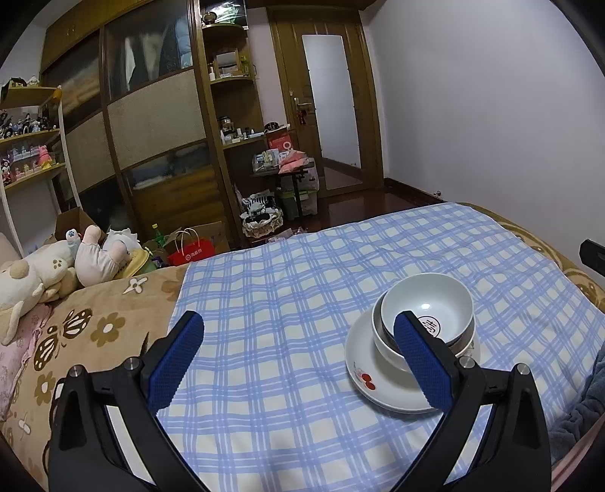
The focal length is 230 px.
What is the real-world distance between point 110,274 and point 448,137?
2.099 metres

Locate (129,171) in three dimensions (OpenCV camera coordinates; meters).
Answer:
(-1.140, -0.504, 1.204)

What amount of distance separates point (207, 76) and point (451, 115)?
63.92 inches

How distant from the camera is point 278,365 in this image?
30.3cm

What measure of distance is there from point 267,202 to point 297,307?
4.106 ft

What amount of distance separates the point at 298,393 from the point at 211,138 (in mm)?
1382

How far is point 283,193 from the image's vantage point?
5.788ft

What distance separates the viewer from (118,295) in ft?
1.687

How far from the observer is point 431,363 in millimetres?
68

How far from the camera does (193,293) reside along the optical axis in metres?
0.474

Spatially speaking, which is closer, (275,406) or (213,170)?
(275,406)

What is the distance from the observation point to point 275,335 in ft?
1.169

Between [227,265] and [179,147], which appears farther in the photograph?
[179,147]

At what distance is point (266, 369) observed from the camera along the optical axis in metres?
0.298

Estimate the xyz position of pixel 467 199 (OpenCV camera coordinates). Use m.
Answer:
(1.200, -0.336, 1.329)

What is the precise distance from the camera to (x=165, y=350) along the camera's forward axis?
2.81 inches

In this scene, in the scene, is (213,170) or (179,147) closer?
(179,147)
